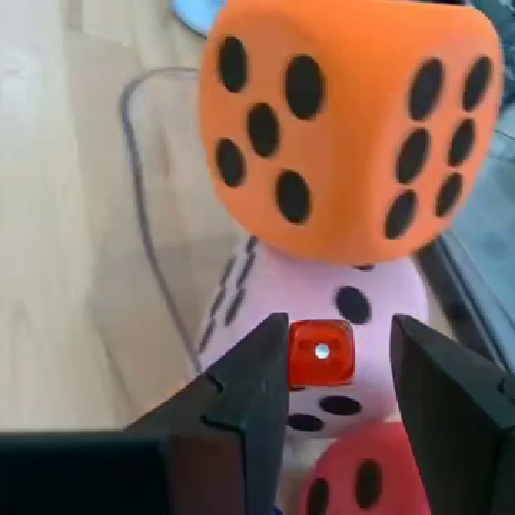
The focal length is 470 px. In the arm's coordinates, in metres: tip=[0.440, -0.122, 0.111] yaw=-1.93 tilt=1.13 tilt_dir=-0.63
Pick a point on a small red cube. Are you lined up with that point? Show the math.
Small red cube: at (316, 355)
Where the gripper would land if lowered vertically: (346, 334)
Error right in the image ≈ -0.009 m
Error up in the image ≈ -0.008 m
Image right, in the arm's axes = (cos(yaw), sin(yaw)) = (cos(-1.93), sin(-1.93)) = (-0.352, -0.936)
Image up, in the arm's axes = (-sin(yaw), cos(yaw)) = (0.936, -0.352)
Move = error right × image right + error up × image up = -0.009 × (-0.352, -0.936) + (-0.008) × (0.936, -0.352) = (-0.004, 0.011) m
New position = tip + move = (0.440, -0.122) + (-0.004, 0.011) = (0.436, -0.111) m
Distance to move = √((-0.004)² + 0.011²) = 0.012 m
Lined up (within 0.02 m)? 0.012 < 0.02, so yes
